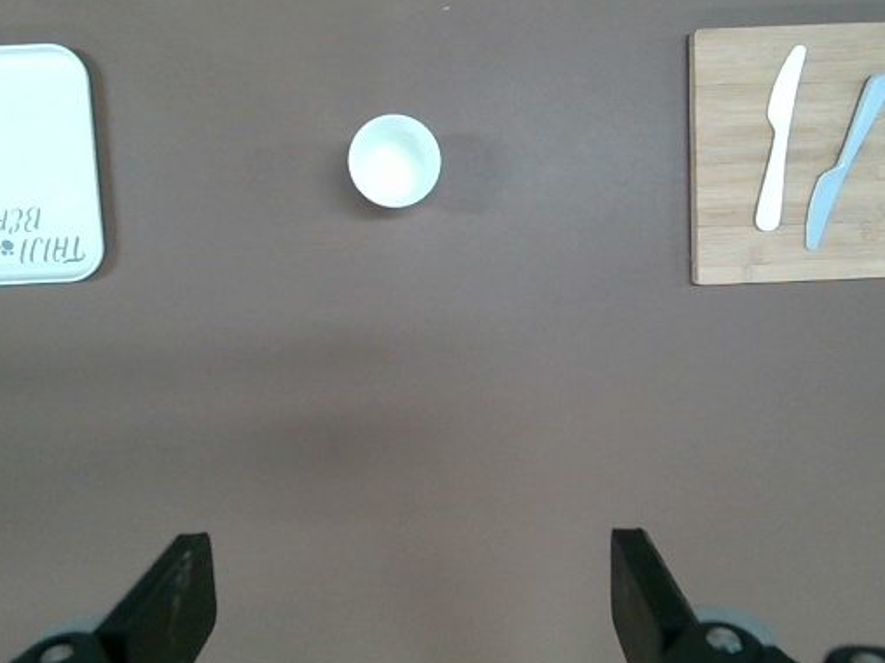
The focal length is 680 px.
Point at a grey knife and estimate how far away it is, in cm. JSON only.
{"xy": [877, 86], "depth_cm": 62.4}
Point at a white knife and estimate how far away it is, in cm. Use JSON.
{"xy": [779, 112], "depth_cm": 62.9}
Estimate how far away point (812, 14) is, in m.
0.634
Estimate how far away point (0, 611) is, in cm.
67.6
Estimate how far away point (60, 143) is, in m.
0.631
